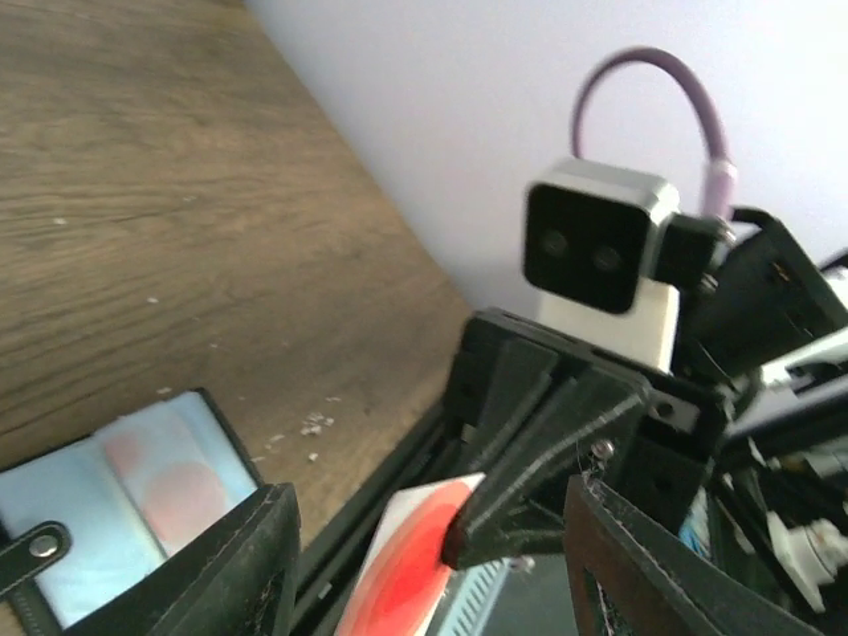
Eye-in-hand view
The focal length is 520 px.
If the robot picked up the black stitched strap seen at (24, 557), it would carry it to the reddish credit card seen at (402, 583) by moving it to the right in the frame.
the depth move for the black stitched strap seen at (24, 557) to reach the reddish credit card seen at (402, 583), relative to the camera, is closer
